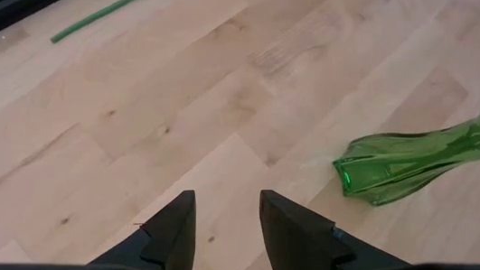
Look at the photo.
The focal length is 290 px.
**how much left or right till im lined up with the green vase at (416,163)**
0.152 m right

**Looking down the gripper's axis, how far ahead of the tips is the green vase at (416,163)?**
~0.108 m

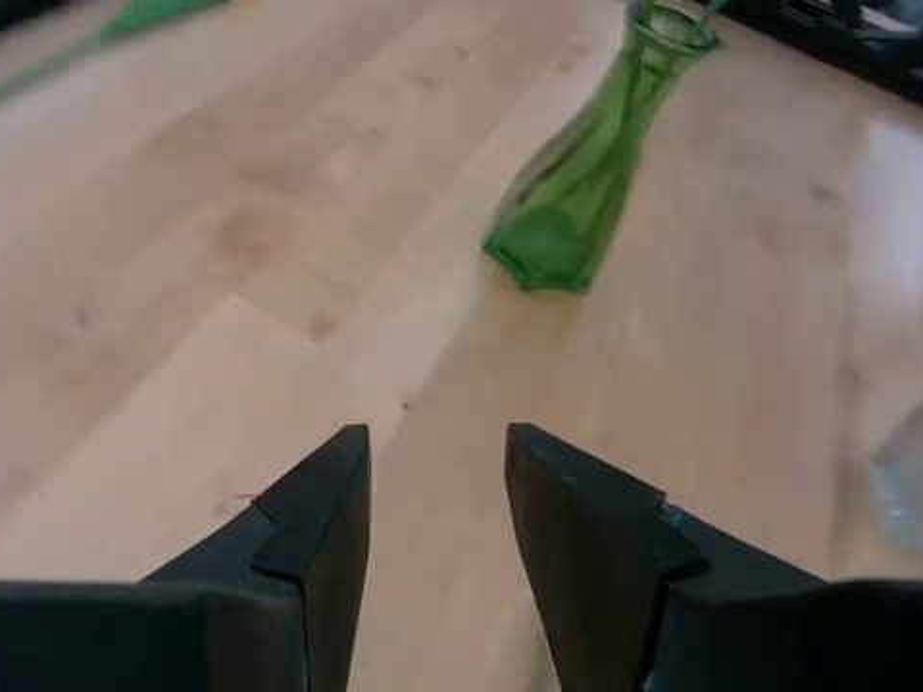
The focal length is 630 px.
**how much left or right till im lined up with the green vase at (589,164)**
0.081 m right

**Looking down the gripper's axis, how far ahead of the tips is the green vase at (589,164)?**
~0.189 m

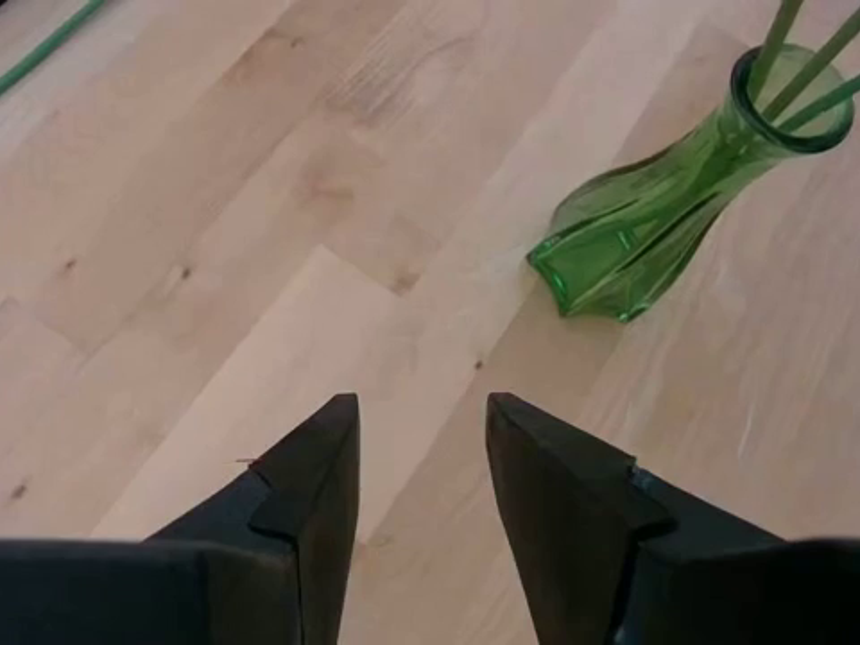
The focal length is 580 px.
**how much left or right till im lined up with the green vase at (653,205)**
0.096 m right

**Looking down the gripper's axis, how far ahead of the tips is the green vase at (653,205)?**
~0.125 m

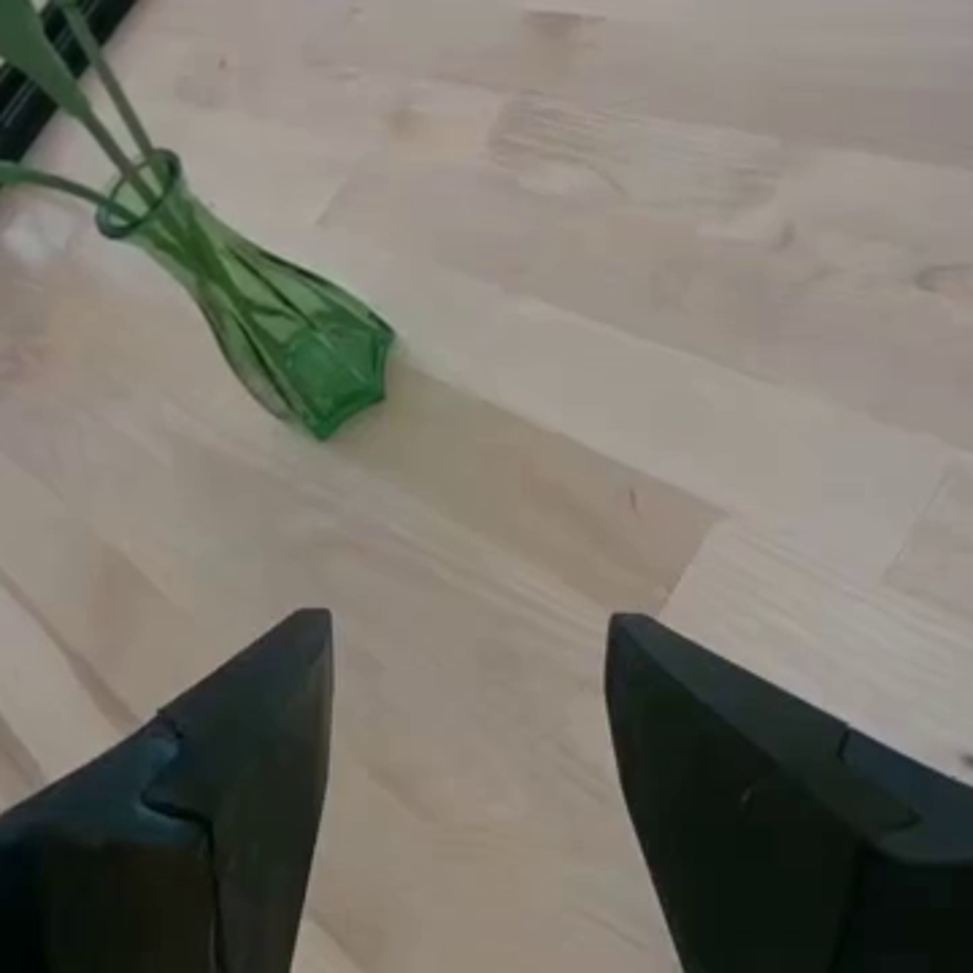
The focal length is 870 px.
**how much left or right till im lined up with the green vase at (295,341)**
0.049 m left

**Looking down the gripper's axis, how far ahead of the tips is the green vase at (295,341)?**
~0.248 m

